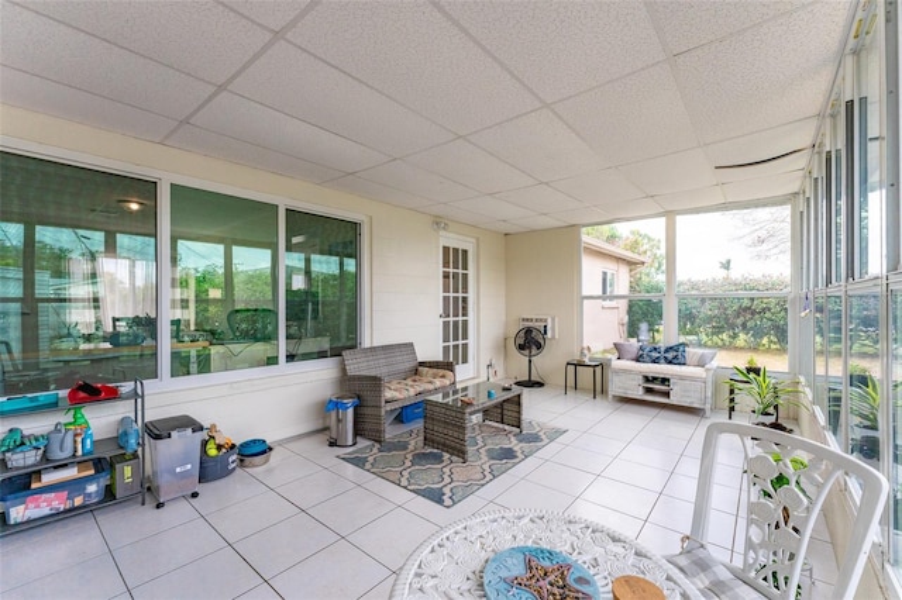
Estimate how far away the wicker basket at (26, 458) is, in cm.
216.0
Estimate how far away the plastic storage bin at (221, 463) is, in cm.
286.5
